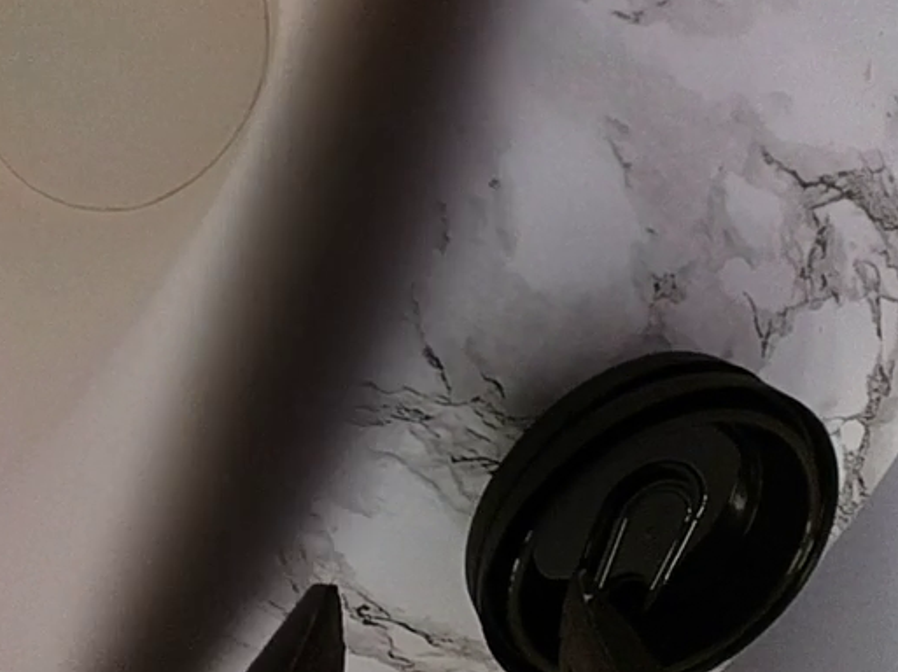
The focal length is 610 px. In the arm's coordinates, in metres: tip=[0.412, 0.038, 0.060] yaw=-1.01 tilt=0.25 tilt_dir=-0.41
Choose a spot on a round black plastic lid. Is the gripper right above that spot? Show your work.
Round black plastic lid: pixel (723, 464)
Spot straight below the gripper: (408, 461)
Gap right in the image ≈ 0.074 m
Gap up in the image ≈ -0.002 m
Image right, in the arm's axes = (cos(yaw), sin(yaw)) = (cos(-1.01), sin(-1.01)) = (0.532, -0.847)
Image up, in the arm's axes = (-sin(yaw), cos(yaw)) = (0.847, 0.532)
Move = gap right × image right + gap up × image up = 0.074 × (0.532, -0.847) + (-0.002) × (0.847, 0.532) = (0.038, -0.064) m
Goal = tip + move = (0.412, 0.038) + (0.038, -0.064) = (0.450, -0.026) m
Length of the move = √(0.038² + (-0.064)²) = 0.074 m
Lined up (within 0.02 m)? 0.074 ≥ 0.02, so no
